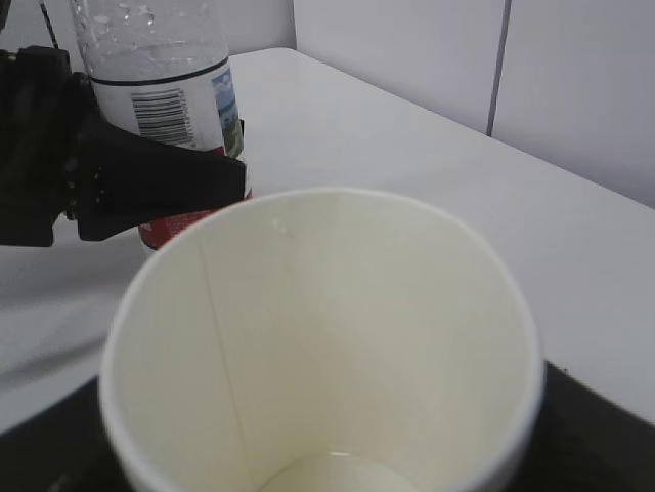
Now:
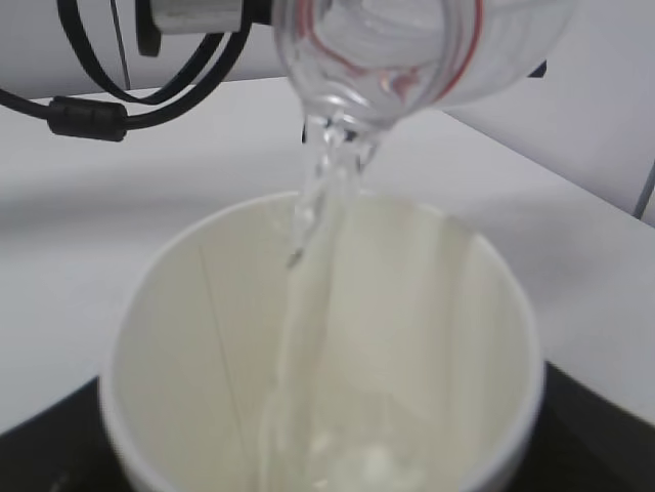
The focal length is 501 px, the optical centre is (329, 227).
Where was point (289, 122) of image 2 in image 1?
hidden
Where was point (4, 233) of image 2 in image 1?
out of view
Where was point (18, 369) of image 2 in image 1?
out of view
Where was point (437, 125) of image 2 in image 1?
[344, 86]
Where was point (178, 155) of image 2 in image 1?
hidden
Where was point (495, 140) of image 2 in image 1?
[391, 93]
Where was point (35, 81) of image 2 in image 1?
out of view
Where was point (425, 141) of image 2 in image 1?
[331, 100]
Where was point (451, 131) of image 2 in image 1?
[355, 90]
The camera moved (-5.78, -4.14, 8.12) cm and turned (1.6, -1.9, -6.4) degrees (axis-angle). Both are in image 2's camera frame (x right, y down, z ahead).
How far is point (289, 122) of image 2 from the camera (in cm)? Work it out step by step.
Match in image 1: hidden, so can't triangulate
Estimated depth ≈ 54.9 cm
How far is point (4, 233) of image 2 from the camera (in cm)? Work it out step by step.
Match in image 1: out of view, so can't triangulate
Estimated depth ≈ 35.0 cm
